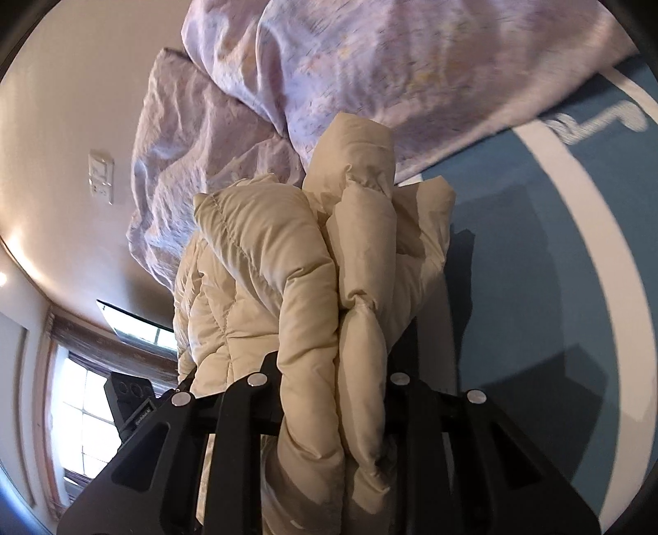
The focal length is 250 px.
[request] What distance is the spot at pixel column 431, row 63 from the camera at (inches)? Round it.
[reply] Roughly 5 inches.
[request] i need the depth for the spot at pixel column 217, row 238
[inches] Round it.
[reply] I'd estimate 4 inches.
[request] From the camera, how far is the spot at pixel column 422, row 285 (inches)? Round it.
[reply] 4 inches or so.
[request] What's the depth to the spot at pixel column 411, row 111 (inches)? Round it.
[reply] Somewhere near 7 inches.
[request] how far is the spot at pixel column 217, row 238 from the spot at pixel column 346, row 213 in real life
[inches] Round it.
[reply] They're about 2 inches apart.
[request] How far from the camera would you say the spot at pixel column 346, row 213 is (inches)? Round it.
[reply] The spot at pixel column 346, row 213 sits about 4 inches away.
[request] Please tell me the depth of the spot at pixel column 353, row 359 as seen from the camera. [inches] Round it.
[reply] Roughly 3 inches from the viewpoint.
